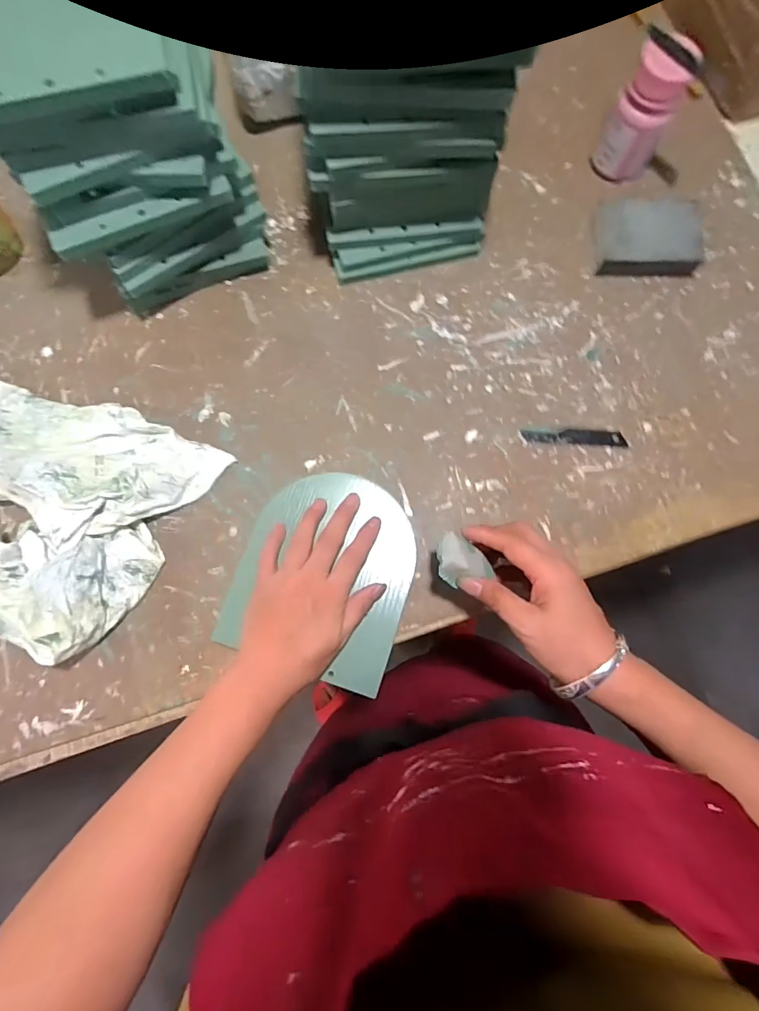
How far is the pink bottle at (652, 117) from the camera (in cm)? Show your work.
Endpoints: (682, 35), (611, 182)
Actual size: about 15.5 cm
Size in the image = sqrt((682 - 611)^2 + (182 - 35)^2) = 163 px
Focal length: about 460 px
Distance = focal length * actual size / size in the image = 460 * 15.5 / 163 = 43.7 cm
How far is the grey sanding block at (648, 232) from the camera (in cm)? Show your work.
Endpoints: (592, 237), (703, 237)
Actual size: about 10.9 cm
Size in the image = 703 - 592 = 111 px
Distance = focal length * actual size / size in the image = 460 * 10.9 / 111 = 45.2 cm
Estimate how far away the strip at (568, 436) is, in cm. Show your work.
Endpoints: (520, 434), (626, 440)
Actual size: about 9.9 cm
Size in the image = sqrt((626 - 520)^2 + (440 - 434)^2) = 106 px
Distance = focal length * actual size / size in the image = 460 * 9.9 / 106 = 43.0 cm
